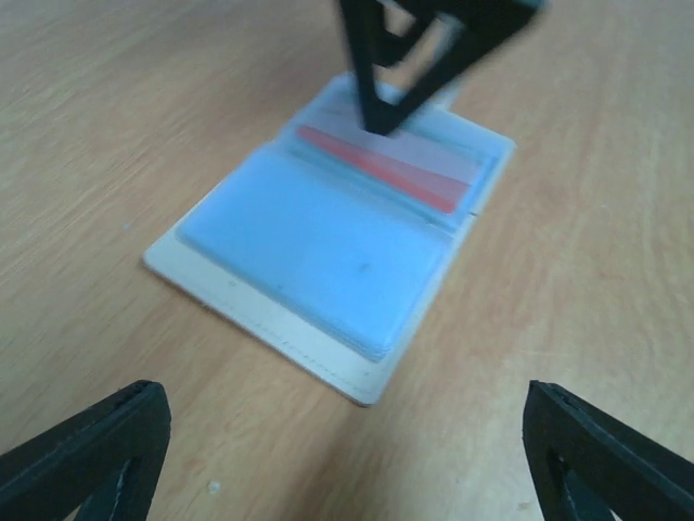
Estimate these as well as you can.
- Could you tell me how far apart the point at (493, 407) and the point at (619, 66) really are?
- The estimated distance from the point at (619, 66) to the point at (493, 407) is 258 millimeters.
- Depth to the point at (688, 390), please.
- The point at (688, 390) lies at roughly 160 millimeters from the camera.
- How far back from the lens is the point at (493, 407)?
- The range from the camera to the point at (493, 407) is 150 millimeters.
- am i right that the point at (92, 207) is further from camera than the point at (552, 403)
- Yes
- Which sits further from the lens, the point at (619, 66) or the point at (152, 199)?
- In terms of distance to the camera, between the point at (152, 199) and the point at (619, 66) the larger belongs to the point at (619, 66).
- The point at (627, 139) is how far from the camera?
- The point at (627, 139) lies at roughly 239 millimeters from the camera.
